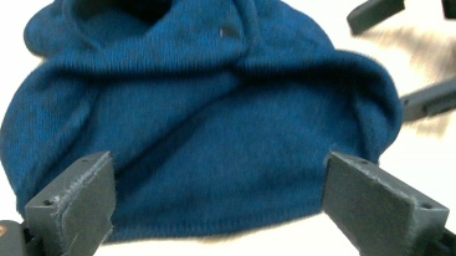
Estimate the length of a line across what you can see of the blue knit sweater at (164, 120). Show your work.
Physical size: about 22.6 cm
Opposite edges: (4, 120), (400, 120)
Size in the image = 400 - 4 = 396 px
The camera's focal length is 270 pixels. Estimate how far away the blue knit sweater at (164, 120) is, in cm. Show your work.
Depth = focal length * physical size / size in the image = 270 * 22.6 / 396 = 15.4 cm
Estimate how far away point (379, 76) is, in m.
0.157
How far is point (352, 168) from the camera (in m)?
0.083
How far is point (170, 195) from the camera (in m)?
0.142
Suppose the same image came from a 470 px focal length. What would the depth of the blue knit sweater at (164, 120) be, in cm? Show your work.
Depth = focal length * physical size / size in the image = 470 * 22.6 / 396 = 26.8 cm
